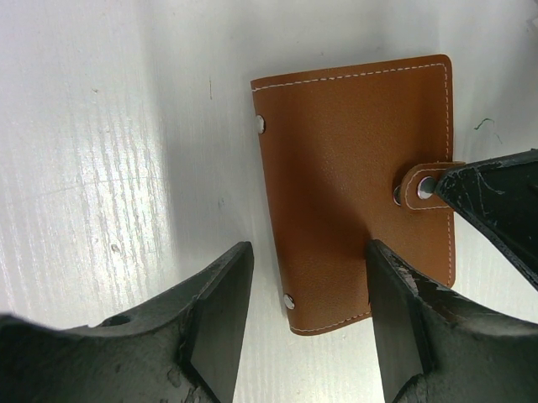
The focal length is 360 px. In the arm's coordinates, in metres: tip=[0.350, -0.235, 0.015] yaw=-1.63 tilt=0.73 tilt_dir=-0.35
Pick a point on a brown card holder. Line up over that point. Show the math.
Brown card holder: pixel (357, 129)
Where the gripper would land: (307, 247)
Error right in the picture ≈ 0.017 m
Error up in the picture ≈ 0.047 m
Picture right, in the arm's axes = (cos(yaw), sin(yaw)) = (cos(-1.63), sin(-1.63)) = (-0.059, -0.998)
Picture up, in the arm's axes = (-sin(yaw), cos(yaw)) = (0.998, -0.059)
Move = error right × picture right + error up × picture up = 0.017 × (-0.059, -0.998) + 0.047 × (0.998, -0.059) = (0.046, -0.020) m
Target = tip + move = (0.350, -0.235) + (0.046, -0.020) = (0.396, -0.255) m
Distance to move = √(0.046² + (-0.020)²) = 0.050 m
Already lined up (within 0.02 m)? 0.050 ≥ 0.02, so no
